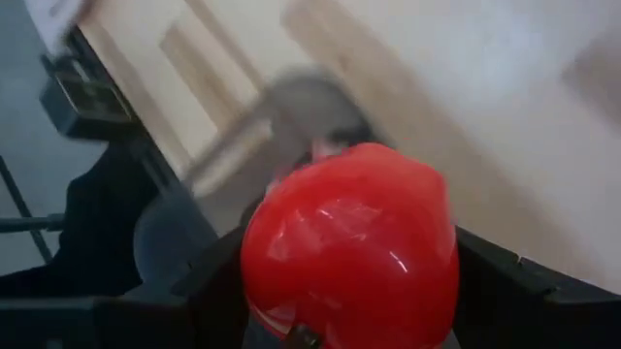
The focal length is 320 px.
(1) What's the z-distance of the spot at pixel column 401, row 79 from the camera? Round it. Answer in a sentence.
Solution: The z-distance from the camera to the spot at pixel column 401, row 79 is 0.19 metres.
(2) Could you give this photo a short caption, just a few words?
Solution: Glossy red object up close
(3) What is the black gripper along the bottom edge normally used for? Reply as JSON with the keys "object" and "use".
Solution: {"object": "black gripper", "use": "grasping and holding things"}
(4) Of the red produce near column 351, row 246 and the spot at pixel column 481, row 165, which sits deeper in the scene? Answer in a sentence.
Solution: Comparing how far the red produce near column 351, row 246 and the spot at pixel column 481, row 165 are from the camera, the farther is the spot at pixel column 481, row 165.
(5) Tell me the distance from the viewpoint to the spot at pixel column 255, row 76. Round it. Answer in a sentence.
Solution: Seen from the camera, the spot at pixel column 255, row 76 lies at a depth of 0.23 metres.
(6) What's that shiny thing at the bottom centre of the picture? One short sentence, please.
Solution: It's a glossy, rounded red object that looks like a bell pepper or a tomato.
